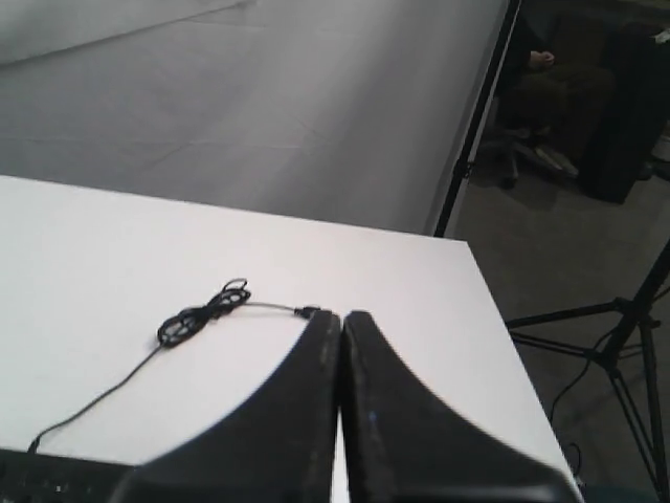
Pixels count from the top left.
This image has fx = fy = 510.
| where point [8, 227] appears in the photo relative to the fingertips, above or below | above |
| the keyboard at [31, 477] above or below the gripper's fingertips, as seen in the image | below |
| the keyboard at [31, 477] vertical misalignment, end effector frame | 16.9 centimeters down |
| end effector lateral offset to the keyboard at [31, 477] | 17.8 centimeters to the left |
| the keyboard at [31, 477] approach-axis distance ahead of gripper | 13.7 centimeters |
